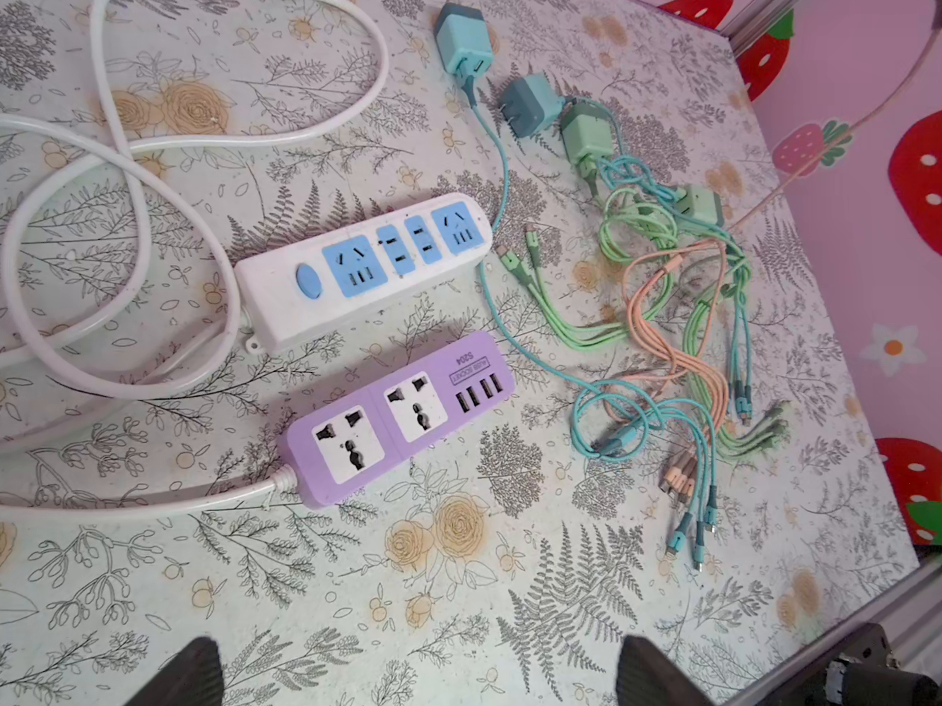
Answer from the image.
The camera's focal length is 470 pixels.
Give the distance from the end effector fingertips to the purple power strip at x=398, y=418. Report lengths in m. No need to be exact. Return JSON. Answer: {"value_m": 0.20}
